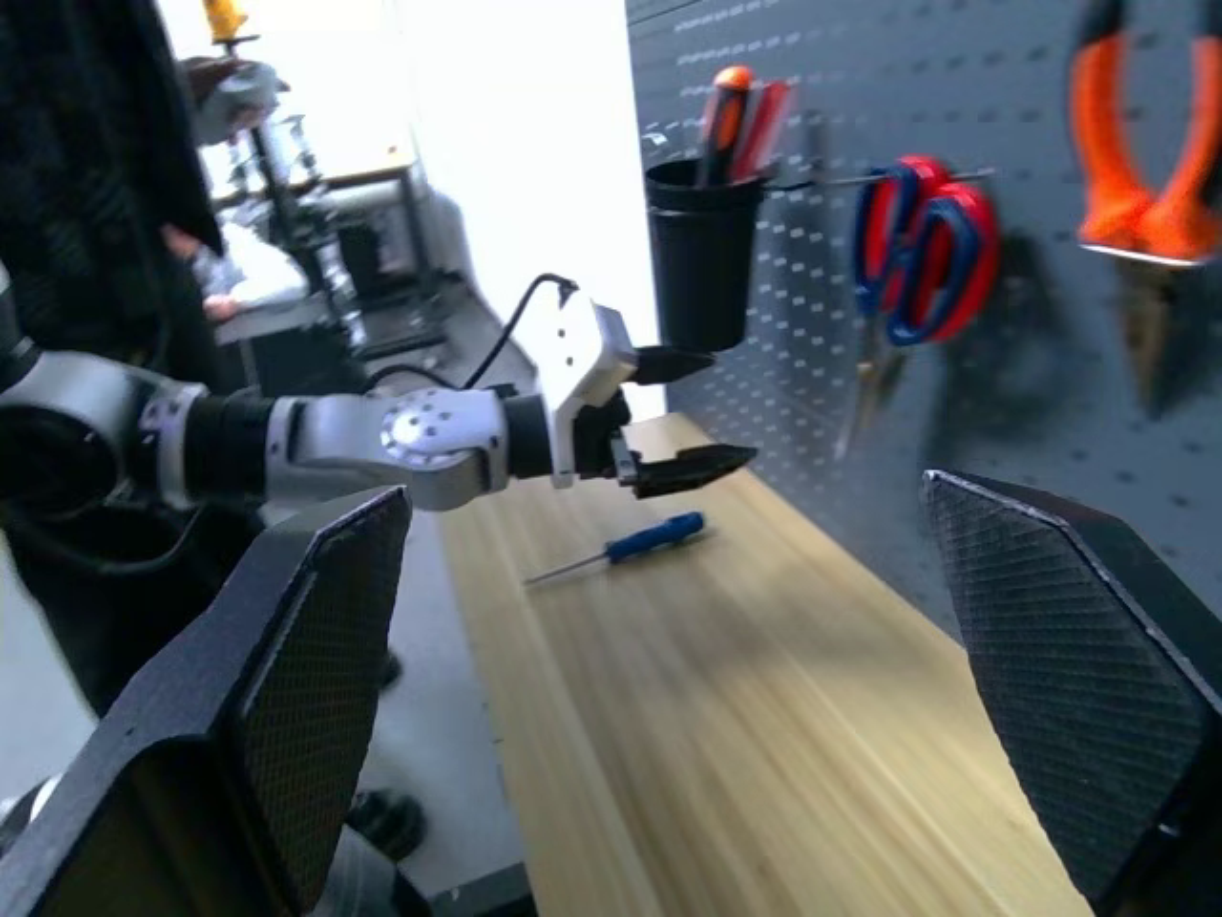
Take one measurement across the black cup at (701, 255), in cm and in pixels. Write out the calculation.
Real span ≈ 6.7 cm
Endpoints: (653, 255), (751, 255)
Apparent span = 751 - 653 = 98 px
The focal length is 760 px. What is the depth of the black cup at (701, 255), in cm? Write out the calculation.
Depth = focal length * real span / apparent span = 760 * 6.7 / 98 = 52.0 cm
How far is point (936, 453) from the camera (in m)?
0.425
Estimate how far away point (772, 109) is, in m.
0.454
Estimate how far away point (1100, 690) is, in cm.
6.8
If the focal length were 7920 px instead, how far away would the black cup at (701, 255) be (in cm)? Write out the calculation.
Depth = focal length * real span / apparent span = 7920 * 6.7 / 98 = 541.5 cm
